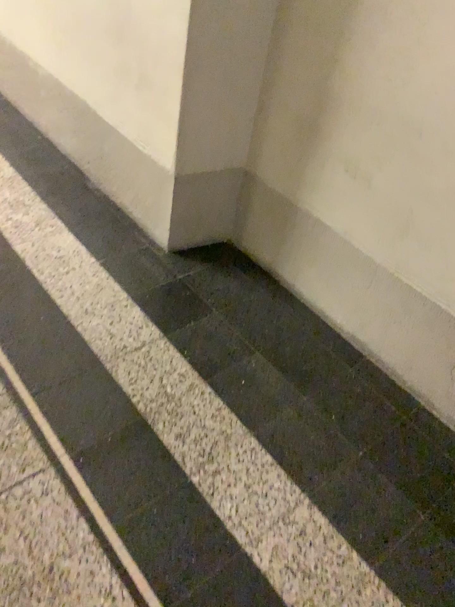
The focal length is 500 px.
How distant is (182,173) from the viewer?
5.31 feet

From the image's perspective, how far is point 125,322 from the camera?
4.99 feet

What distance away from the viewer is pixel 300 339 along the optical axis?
62.2 inches

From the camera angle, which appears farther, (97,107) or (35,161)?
(35,161)

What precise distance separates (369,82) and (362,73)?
0.11 feet

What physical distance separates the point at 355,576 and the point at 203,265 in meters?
1.06

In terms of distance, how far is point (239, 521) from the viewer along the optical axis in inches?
44.4

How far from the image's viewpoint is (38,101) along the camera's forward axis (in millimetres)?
2264

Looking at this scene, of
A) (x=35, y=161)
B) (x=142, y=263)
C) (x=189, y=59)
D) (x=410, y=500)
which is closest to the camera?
(x=410, y=500)

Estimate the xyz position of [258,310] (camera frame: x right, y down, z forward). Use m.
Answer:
(0.10, 0.04, 1.65)

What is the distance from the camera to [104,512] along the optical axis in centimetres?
110

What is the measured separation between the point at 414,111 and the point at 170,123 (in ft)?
2.28

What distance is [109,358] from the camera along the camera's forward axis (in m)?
1.41

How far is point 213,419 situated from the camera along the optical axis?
1.32m

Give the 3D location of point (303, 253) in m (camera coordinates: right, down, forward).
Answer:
(0.25, -0.14, 1.65)

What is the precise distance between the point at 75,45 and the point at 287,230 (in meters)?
1.04

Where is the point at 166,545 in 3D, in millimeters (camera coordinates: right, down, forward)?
(-129, 526, 1066)

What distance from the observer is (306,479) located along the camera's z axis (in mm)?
1233

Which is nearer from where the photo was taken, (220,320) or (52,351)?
(52,351)

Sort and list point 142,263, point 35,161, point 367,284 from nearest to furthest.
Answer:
point 367,284
point 142,263
point 35,161

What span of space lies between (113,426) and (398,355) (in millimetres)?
830

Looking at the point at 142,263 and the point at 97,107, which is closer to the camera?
the point at 142,263

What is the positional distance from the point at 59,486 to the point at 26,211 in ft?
3.61
